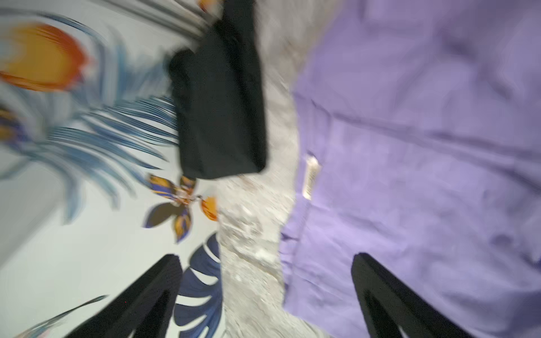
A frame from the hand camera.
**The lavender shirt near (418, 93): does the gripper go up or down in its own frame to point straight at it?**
Up

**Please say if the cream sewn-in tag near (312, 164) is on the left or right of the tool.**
Right

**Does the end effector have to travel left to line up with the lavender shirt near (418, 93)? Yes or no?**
No

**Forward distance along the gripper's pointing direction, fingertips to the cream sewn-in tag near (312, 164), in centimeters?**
About 12.9 cm

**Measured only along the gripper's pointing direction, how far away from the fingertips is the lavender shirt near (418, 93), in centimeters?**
About 9.8 cm

